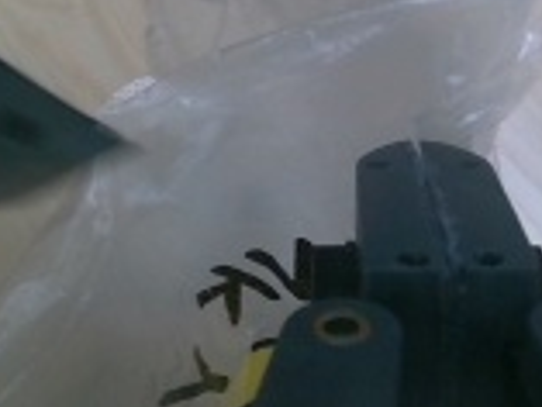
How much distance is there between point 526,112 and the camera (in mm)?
297

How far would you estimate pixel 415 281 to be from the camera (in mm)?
83

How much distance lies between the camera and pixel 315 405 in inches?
2.49

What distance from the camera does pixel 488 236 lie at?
0.294 ft

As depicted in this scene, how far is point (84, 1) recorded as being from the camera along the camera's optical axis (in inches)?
14.10

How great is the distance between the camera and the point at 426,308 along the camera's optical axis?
8.3 centimetres

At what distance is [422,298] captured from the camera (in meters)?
0.083

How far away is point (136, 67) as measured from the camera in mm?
339

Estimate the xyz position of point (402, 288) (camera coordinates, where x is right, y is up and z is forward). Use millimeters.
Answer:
(15, -9, 83)

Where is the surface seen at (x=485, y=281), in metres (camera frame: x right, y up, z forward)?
(0.024, -0.009, 0.082)

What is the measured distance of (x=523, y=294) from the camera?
0.082 metres
